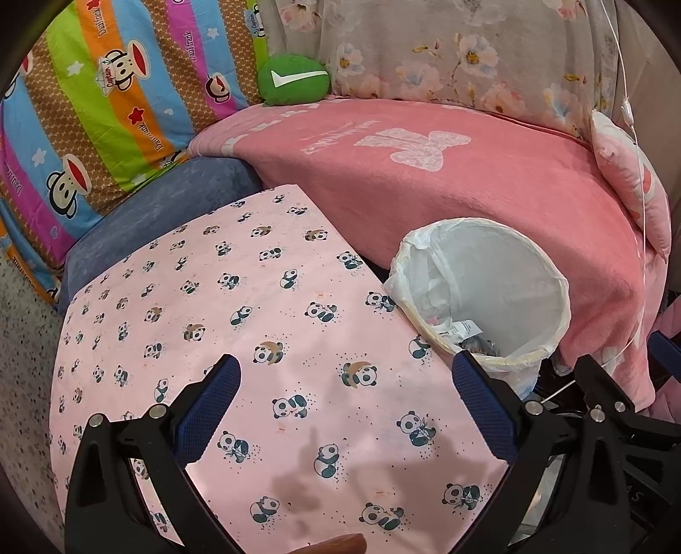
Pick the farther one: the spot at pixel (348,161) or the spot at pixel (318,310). My answer is the spot at pixel (348,161).
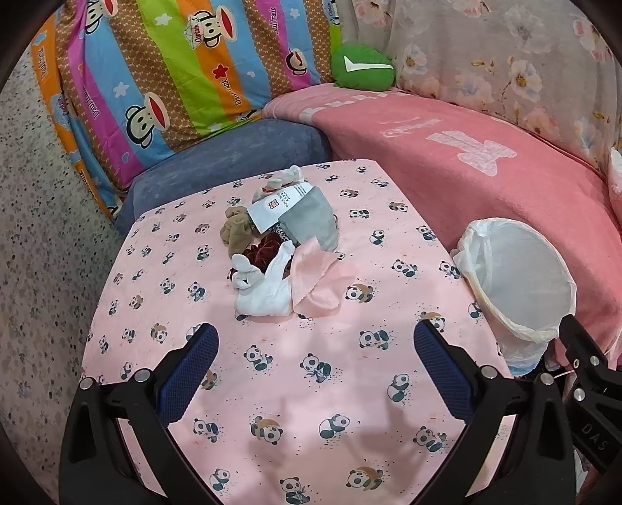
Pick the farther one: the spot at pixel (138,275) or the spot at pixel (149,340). My answer is the spot at pixel (138,275).
